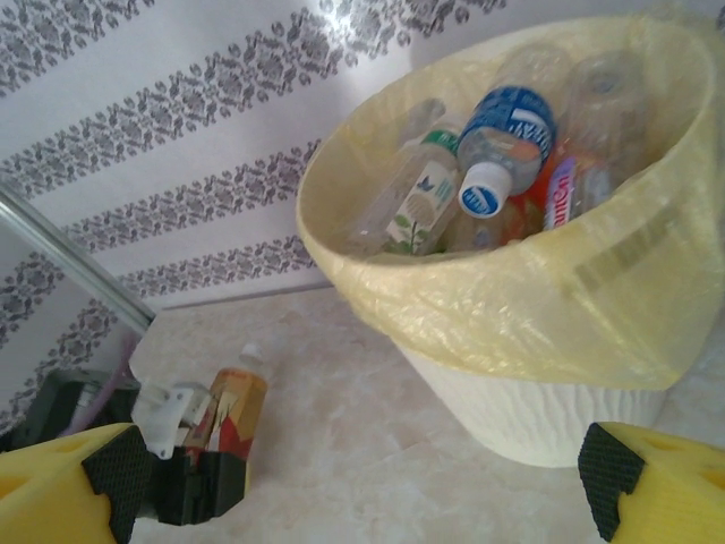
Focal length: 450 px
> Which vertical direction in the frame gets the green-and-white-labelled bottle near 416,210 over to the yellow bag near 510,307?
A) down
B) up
A
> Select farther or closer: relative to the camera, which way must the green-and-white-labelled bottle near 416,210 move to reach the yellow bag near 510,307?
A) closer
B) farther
A
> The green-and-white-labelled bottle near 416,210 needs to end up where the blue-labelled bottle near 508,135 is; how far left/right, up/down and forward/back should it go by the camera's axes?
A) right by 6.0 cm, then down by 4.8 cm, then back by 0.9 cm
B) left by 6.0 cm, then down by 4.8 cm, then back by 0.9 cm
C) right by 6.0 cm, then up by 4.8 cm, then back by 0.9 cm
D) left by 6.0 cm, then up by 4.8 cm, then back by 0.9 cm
C
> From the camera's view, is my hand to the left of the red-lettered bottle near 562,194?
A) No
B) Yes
B
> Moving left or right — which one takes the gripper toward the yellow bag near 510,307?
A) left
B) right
B
